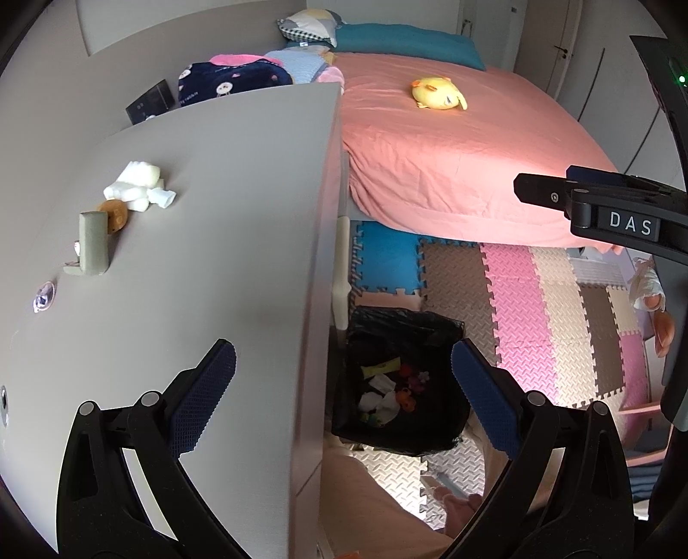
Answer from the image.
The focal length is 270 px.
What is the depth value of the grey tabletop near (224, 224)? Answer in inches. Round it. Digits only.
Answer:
7
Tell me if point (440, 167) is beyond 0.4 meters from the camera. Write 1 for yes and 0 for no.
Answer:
1
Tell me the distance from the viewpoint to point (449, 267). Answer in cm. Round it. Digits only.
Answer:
102
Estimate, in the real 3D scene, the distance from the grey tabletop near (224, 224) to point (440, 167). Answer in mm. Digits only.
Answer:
764
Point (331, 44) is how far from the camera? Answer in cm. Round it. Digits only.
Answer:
126
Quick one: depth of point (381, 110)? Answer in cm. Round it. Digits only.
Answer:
82
